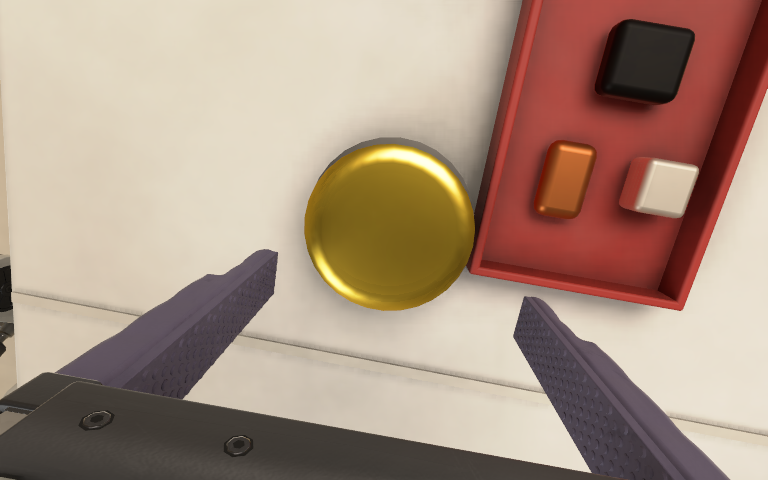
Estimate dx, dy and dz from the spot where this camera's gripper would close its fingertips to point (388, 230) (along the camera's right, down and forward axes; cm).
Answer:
(-0.4, -3.4, 1.0)

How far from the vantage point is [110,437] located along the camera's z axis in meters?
0.063

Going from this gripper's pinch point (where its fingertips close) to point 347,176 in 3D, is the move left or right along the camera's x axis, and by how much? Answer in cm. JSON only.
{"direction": "left", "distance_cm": 2.7}

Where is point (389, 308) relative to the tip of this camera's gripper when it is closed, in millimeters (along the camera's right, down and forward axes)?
(-4, 11, 23)

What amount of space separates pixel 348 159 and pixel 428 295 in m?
0.088

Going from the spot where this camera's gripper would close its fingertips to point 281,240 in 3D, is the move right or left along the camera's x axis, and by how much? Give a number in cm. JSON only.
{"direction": "left", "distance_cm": 7.9}

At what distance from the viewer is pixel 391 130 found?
25.5cm

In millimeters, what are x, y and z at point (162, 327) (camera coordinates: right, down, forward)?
(-65, 26, 115)

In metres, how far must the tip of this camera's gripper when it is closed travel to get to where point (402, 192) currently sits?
0.055

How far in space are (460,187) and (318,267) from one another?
9.1 cm

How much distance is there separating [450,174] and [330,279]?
3.52 inches

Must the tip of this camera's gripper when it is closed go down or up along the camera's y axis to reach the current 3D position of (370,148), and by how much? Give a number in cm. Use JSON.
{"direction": "up", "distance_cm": 7.8}

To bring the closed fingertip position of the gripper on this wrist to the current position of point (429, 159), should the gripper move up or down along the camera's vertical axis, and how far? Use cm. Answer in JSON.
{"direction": "up", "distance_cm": 7.1}

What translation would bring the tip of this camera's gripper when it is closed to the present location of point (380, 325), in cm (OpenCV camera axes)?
(-0.9, 3.4, 8.2)

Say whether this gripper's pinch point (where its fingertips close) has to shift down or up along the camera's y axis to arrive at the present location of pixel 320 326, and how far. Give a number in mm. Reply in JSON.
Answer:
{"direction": "down", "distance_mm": 35}

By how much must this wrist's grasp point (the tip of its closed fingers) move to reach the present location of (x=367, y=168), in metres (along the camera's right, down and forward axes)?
(-0.016, -0.067, 0.003)

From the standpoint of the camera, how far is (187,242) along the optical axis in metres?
0.280

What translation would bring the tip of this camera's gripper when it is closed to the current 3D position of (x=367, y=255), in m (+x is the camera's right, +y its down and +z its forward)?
(-0.016, -0.020, 0.014)

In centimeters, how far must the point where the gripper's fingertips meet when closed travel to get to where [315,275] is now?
9.4

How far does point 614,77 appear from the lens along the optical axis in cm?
21.7
